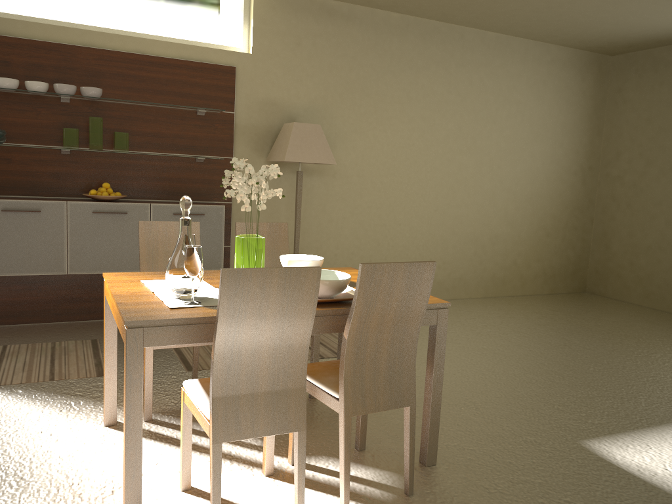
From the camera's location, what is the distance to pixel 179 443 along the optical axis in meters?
2.85

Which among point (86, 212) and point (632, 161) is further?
point (632, 161)

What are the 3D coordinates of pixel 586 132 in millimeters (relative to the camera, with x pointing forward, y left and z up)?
(7222, -3107, 1478)

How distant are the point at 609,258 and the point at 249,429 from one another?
6441 mm

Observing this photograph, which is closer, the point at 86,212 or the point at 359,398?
the point at 359,398

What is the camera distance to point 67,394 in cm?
338

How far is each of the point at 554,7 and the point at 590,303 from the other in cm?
339

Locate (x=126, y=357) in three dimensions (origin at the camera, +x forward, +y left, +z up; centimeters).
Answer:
(207, 74, -38)

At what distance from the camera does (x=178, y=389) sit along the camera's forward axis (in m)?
3.54

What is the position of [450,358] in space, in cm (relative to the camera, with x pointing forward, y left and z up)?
(445, -88, -82)

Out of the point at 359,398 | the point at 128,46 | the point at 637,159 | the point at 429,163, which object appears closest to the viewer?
the point at 359,398

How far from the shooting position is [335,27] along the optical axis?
5.60 m

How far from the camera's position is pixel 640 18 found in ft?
18.3

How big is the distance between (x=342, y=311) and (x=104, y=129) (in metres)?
3.32

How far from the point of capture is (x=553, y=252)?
7.27m

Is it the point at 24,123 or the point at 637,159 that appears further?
the point at 637,159

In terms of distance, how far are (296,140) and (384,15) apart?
1782 mm

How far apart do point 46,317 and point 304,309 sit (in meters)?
3.59

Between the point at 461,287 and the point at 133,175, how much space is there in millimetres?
3770

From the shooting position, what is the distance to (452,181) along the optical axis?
6.45 m

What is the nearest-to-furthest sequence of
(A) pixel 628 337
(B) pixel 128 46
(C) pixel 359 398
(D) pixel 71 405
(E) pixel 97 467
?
1. (C) pixel 359 398
2. (E) pixel 97 467
3. (D) pixel 71 405
4. (B) pixel 128 46
5. (A) pixel 628 337

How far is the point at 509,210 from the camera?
6861mm

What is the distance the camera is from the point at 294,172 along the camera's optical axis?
5.62m
